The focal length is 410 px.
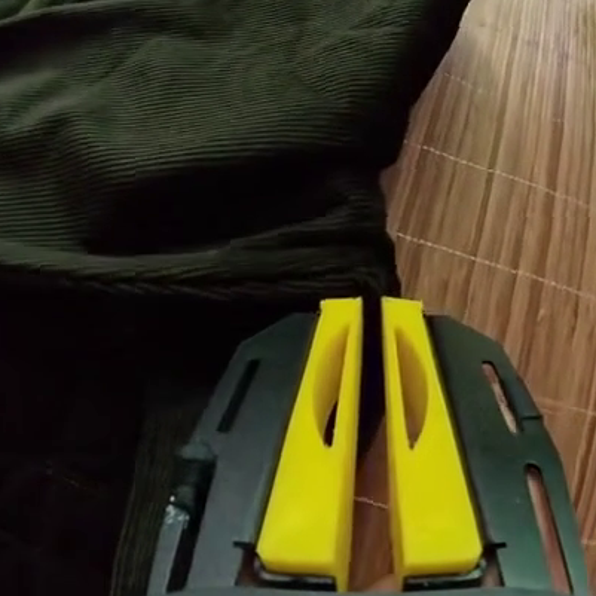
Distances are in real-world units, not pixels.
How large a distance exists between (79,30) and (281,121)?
17.6 cm

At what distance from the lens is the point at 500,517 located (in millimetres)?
58

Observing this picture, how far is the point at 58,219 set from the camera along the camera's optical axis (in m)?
0.195

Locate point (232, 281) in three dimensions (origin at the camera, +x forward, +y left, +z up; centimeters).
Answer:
(15.7, 2.5, 0.6)

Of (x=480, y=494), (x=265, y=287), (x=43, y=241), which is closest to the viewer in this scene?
(x=480, y=494)

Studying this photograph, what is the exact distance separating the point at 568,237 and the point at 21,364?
0.972ft

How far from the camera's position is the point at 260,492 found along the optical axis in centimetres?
6.9

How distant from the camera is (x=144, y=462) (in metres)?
0.176

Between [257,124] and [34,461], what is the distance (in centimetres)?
19.1

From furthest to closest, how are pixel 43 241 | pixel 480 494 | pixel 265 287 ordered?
pixel 43 241, pixel 265 287, pixel 480 494

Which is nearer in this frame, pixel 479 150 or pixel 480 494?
pixel 480 494

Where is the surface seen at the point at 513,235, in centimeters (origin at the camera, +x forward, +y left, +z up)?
(19.7, -11.2, 3.5)

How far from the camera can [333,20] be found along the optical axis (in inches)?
7.52

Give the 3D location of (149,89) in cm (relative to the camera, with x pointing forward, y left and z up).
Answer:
(20.6, 8.3, 11.1)

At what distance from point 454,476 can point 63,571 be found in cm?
20.8

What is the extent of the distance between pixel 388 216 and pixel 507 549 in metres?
0.173

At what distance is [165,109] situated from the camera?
197 mm

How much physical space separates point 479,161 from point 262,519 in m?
0.212

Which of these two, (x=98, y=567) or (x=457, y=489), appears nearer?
(x=457, y=489)

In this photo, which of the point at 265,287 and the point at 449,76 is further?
the point at 449,76

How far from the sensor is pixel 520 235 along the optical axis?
197mm

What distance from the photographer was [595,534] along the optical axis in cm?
15.7

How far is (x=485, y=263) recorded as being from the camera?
196 mm
